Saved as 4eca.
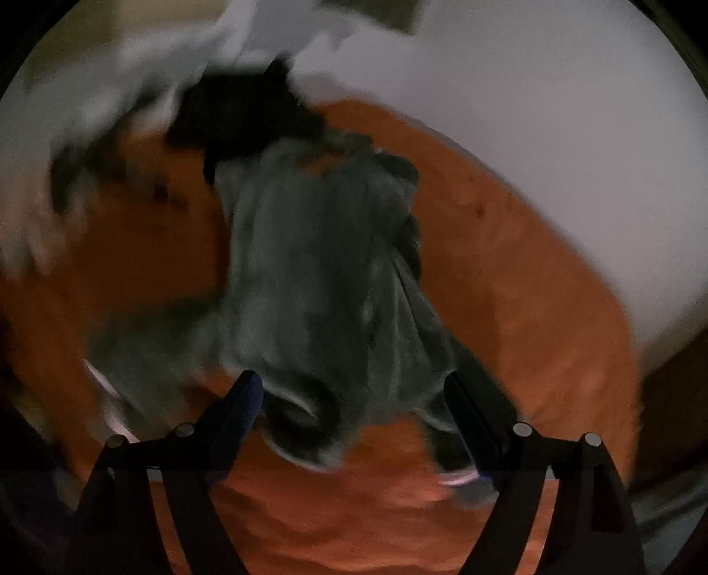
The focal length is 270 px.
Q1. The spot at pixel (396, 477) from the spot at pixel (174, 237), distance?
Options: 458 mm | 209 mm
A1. 458 mm

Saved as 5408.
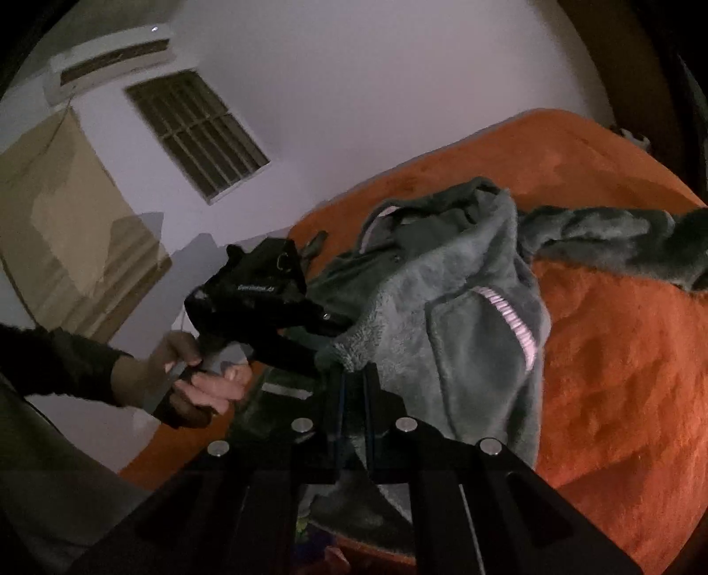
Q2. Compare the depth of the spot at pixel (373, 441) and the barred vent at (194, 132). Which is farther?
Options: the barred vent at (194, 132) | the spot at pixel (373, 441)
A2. the barred vent at (194, 132)

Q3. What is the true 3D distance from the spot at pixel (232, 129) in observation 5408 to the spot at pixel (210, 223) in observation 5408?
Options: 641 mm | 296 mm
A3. 641 mm

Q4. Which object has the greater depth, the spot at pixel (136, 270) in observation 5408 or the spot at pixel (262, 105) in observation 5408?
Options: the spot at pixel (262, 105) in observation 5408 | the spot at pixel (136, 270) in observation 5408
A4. the spot at pixel (262, 105) in observation 5408

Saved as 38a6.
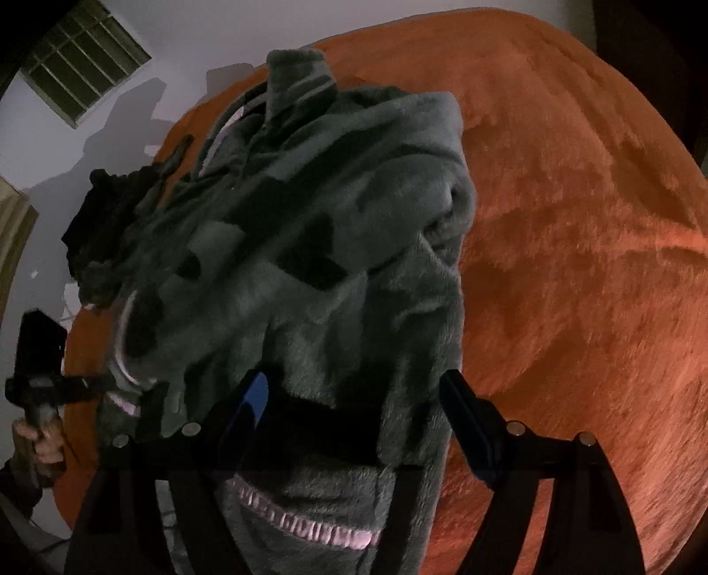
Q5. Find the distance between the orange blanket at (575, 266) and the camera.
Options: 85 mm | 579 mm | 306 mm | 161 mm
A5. 161 mm

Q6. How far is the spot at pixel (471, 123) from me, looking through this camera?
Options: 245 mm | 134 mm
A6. 245 mm

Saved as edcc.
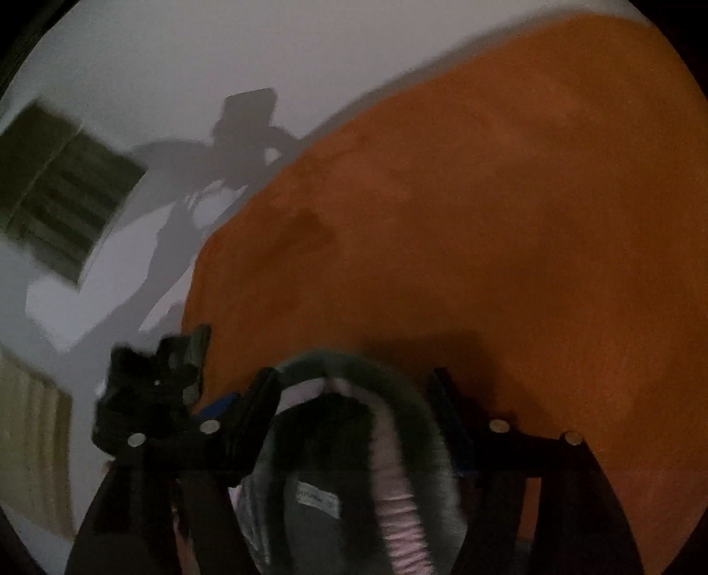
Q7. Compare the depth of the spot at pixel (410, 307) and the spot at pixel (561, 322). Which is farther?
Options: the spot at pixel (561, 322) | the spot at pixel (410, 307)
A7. the spot at pixel (410, 307)

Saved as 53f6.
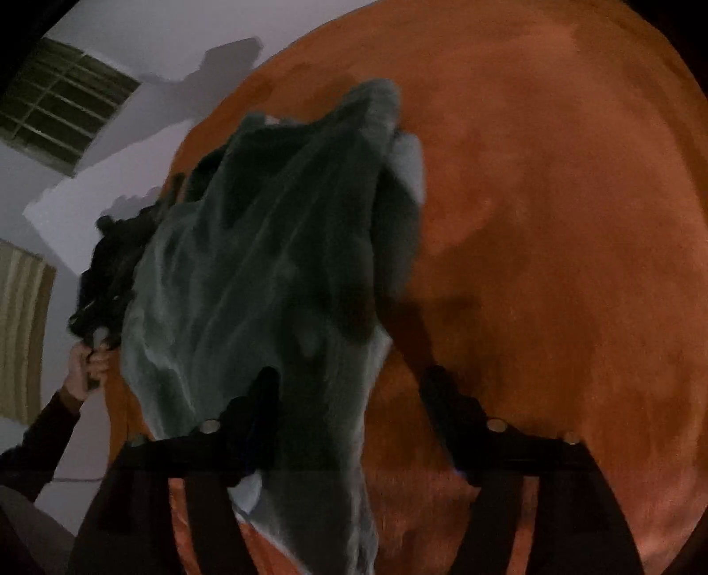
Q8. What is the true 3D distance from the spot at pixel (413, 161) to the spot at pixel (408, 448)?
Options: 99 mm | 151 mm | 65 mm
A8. 151 mm

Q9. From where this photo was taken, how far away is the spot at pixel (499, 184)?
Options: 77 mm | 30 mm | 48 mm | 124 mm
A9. 124 mm

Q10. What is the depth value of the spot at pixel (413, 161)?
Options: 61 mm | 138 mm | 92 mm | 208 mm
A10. 138 mm

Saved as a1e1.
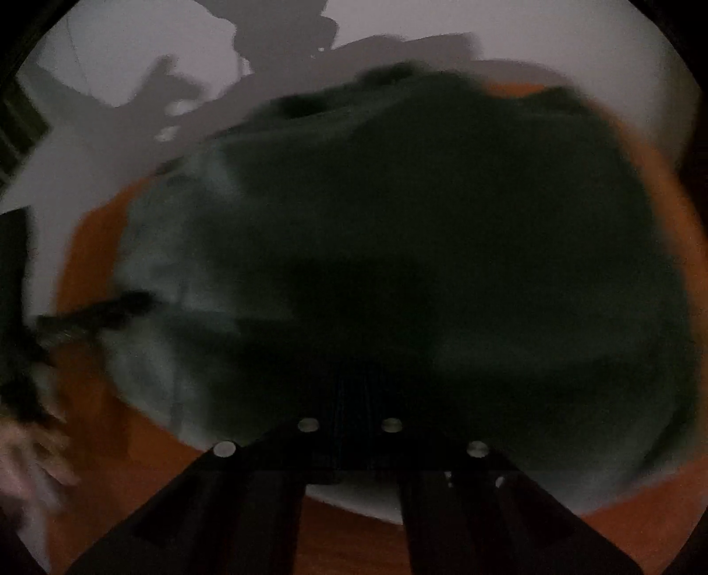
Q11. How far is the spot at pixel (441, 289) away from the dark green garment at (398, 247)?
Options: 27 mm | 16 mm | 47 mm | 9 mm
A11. 27 mm

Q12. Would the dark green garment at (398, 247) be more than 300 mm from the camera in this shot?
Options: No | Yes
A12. No

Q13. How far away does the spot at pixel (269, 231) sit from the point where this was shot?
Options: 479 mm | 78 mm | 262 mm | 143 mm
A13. 143 mm

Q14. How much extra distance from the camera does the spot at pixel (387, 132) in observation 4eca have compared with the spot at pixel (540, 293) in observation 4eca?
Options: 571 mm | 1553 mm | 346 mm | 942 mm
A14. 346 mm

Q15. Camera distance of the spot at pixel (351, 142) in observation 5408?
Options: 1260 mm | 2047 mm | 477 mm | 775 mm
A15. 1260 mm

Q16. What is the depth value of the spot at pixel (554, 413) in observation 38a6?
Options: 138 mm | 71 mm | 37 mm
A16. 138 mm

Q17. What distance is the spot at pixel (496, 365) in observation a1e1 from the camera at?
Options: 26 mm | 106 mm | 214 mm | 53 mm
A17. 106 mm

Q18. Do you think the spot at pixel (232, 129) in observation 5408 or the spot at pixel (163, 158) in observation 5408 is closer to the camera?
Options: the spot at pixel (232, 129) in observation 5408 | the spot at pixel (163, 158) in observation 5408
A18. the spot at pixel (163, 158) in observation 5408

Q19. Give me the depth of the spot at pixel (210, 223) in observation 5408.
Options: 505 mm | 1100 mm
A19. 1100 mm

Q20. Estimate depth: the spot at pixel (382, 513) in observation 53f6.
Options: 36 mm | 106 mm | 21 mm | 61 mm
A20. 106 mm

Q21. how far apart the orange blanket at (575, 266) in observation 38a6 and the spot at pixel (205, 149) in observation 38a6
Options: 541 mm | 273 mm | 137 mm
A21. 541 mm

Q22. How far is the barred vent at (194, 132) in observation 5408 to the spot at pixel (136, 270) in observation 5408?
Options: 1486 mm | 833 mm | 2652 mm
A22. 833 mm

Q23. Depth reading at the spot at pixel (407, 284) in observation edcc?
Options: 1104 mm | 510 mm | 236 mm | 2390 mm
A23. 236 mm

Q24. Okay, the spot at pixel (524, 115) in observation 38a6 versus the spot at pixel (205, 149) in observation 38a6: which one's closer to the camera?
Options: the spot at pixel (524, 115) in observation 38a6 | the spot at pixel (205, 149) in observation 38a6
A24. the spot at pixel (524, 115) in observation 38a6

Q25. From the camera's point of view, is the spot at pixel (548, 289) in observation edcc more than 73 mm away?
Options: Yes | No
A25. Yes

